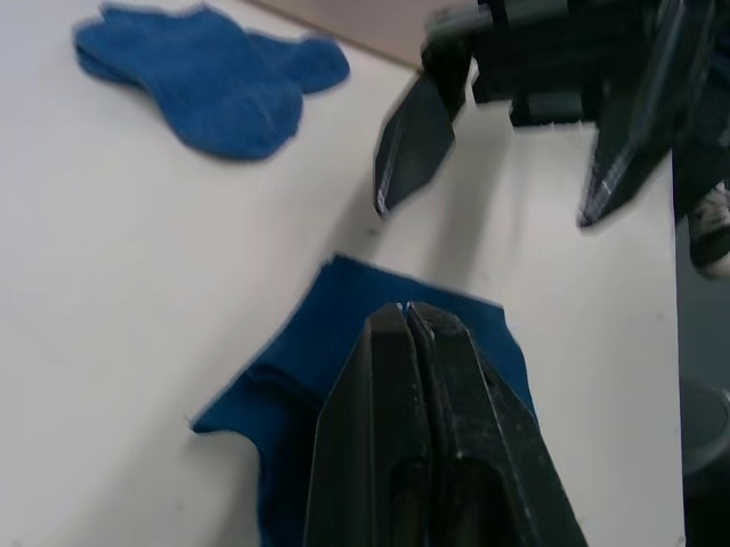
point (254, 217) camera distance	8.7 in.
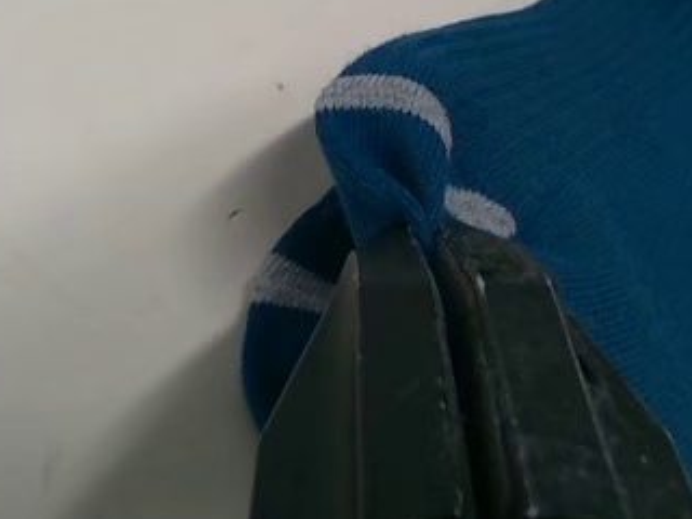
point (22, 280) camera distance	4.5 in.
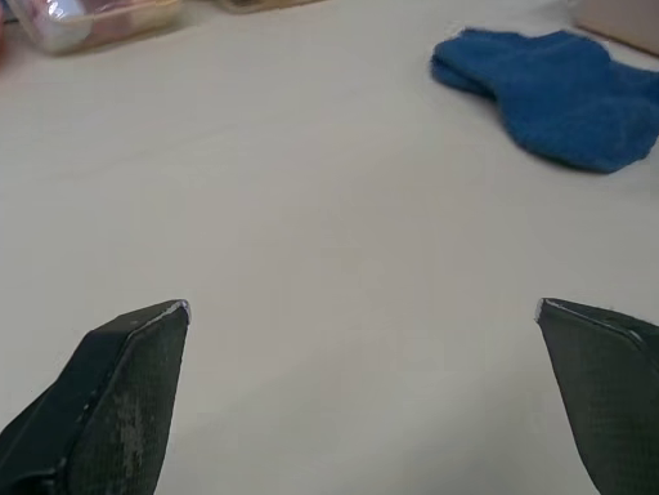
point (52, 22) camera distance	14.7 in.
